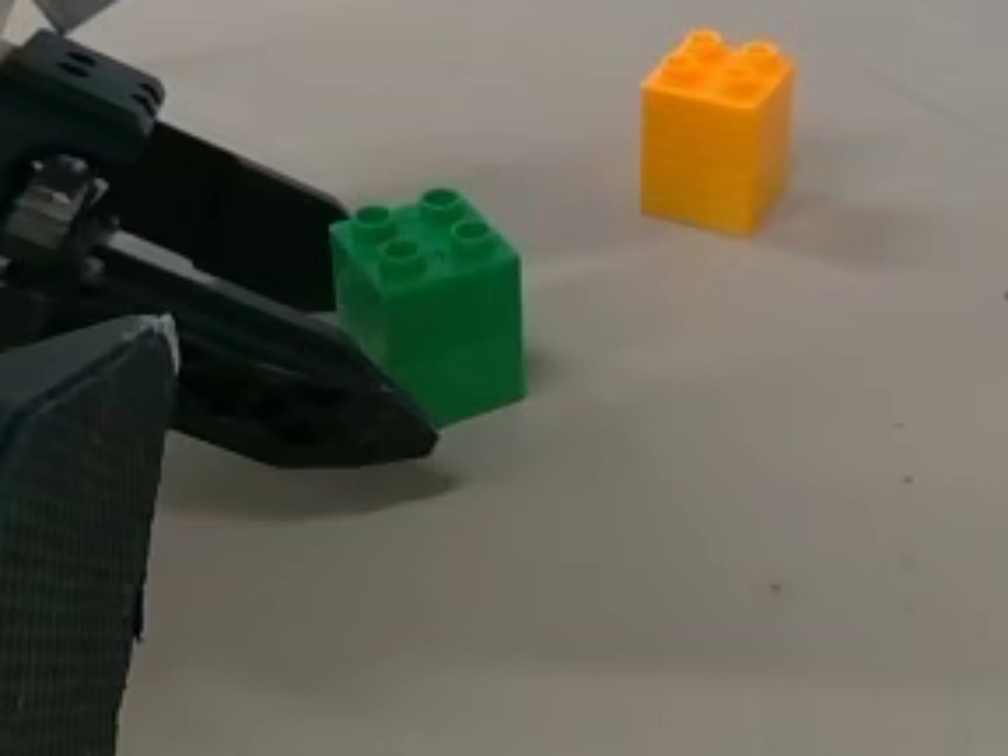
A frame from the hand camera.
### Looking from the camera, where would a wedge on the yellow cube near (x=719, y=99) stop it from drifting sideways into the green cube near (x=425, y=271), left or right?
[A] left
[B] right
A

### After img = np.flipud(img), which side of the yellow cube near (x=719, y=99) is the green cube near (x=425, y=271) on, right or left?
[A] left
[B] right
A

